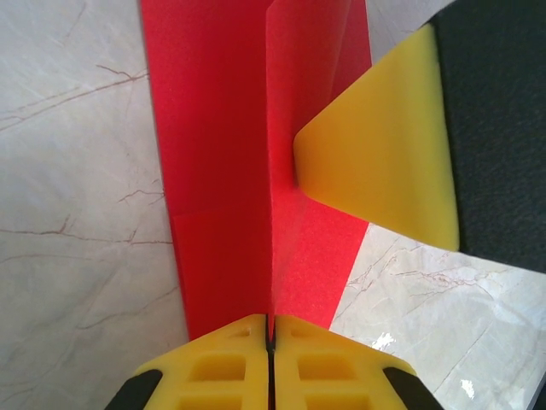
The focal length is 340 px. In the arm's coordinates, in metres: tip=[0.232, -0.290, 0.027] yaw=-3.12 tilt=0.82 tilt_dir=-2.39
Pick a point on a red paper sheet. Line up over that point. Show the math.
Red paper sheet: pixel (243, 70)
Going straight down, the gripper lands at: (249, 324)
Offset right in the picture ≈ -0.005 m
Offset up in the picture ≈ 0.075 m
Picture right, in the arm's axes = (cos(yaw), sin(yaw)) = (cos(-3.12), sin(-3.12)) = (-1.000, -0.022)
Picture up, in the arm's axes = (-sin(yaw), cos(yaw)) = (0.022, -1.000)
Move = offset right × picture right + offset up × picture up = -0.005 × (-1.000, -0.022) + 0.075 × (0.022, -1.000) = (0.007, -0.075) m
Goal = tip + move = (0.232, -0.290) + (0.007, -0.075) = (0.239, -0.365) m
Distance to move = √(0.007² + (-0.075)²) = 0.075 m
Lined up already (within 0.02 m)? 0.075 ≥ 0.02, so no
